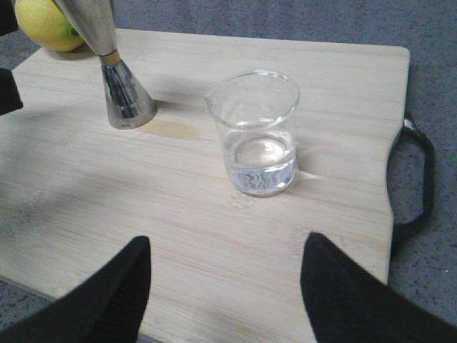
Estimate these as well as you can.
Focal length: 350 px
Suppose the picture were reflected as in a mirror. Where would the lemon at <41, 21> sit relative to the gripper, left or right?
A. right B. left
A
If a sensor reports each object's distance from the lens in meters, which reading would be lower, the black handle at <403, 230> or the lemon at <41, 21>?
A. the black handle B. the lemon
A
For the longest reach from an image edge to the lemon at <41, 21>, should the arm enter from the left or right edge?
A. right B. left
A
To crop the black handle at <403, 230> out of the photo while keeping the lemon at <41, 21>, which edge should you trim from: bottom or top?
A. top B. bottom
B
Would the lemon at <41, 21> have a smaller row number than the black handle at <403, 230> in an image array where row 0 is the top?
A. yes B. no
A
